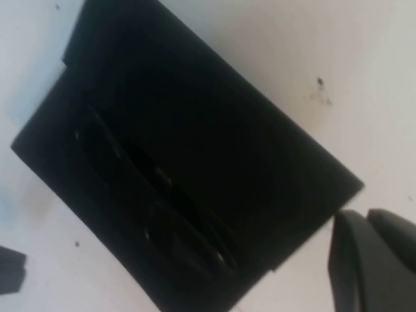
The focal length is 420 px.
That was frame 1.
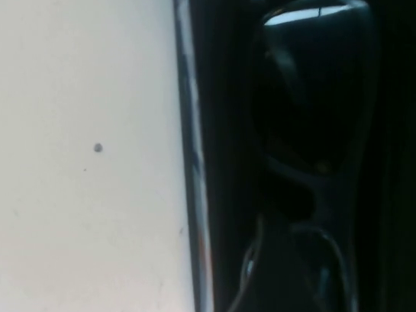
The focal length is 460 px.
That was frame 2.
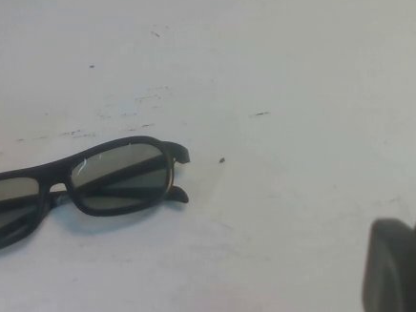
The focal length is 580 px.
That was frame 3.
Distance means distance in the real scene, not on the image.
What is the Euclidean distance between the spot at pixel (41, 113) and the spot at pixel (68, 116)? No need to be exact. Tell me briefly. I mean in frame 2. Somewhere around 1 centimeter.
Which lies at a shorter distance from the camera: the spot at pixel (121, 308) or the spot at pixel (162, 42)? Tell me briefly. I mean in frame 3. Looks like the spot at pixel (121, 308).
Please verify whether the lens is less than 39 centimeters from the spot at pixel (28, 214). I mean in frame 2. yes
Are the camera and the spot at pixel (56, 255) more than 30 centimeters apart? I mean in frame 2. no
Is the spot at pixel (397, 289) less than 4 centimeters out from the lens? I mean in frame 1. no
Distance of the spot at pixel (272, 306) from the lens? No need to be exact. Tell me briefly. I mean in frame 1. 27 centimeters from the camera.
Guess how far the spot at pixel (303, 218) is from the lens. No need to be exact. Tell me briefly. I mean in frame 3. Somewhere near 33 centimeters.
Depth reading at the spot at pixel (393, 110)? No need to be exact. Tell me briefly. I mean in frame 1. About 26 centimeters from the camera.
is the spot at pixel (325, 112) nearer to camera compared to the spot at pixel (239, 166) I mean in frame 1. no
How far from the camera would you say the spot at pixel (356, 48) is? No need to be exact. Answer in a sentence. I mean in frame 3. I'd estimate 45 centimeters.
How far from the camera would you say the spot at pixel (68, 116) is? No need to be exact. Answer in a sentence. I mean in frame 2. That's 17 centimeters.
